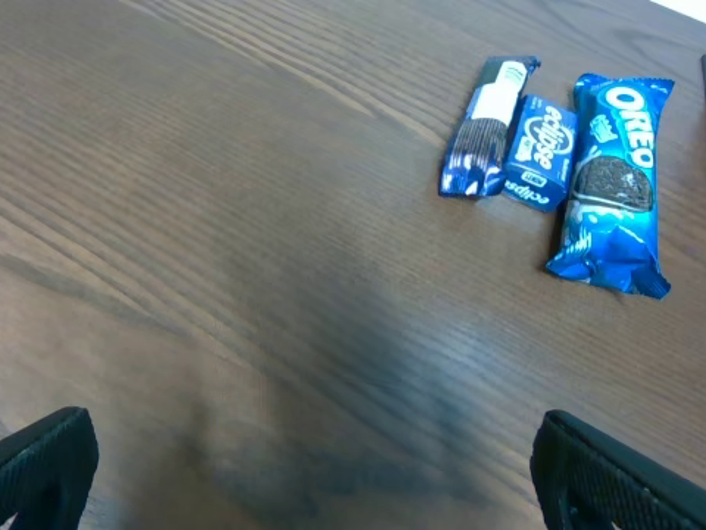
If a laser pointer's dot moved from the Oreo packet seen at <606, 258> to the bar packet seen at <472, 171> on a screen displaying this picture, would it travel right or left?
left

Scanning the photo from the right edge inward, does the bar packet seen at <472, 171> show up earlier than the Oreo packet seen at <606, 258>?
no

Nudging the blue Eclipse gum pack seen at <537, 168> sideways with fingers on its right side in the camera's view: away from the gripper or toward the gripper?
toward the gripper

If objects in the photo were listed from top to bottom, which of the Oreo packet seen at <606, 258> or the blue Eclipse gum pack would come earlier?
the blue Eclipse gum pack

